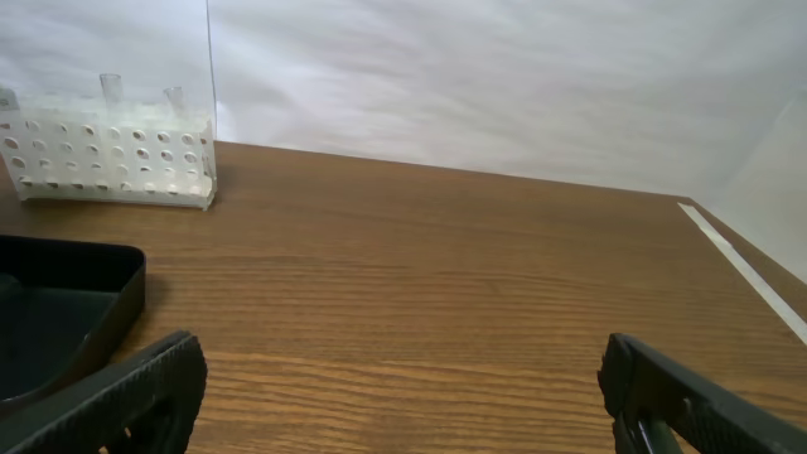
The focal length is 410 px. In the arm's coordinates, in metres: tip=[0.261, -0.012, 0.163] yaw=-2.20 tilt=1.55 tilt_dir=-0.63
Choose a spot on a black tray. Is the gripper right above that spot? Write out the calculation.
Black tray: at (71, 283)
Going straight down, the gripper lands: below the image
Gap right in the image ≈ -0.244 m
Gap up in the image ≈ 0.182 m
Image right, in the arm's axes = (cos(yaw), sin(yaw)) = (cos(-2.20), sin(-2.20)) = (-0.589, -0.808)
Image up, in the arm's axes = (-sin(yaw), cos(yaw)) = (0.808, -0.589)
Move = gap right × image right + gap up × image up = -0.244 × (-0.589, -0.808) + 0.182 × (0.808, -0.589) = (0.291, 0.090) m
Target = tip + move = (0.261, -0.012) + (0.291, 0.090) = (0.552, 0.078) m
Distance to move = √(0.291² + 0.090²) = 0.305 m
Lined up (within 0.02 m)? 0.305 ≥ 0.02, so no
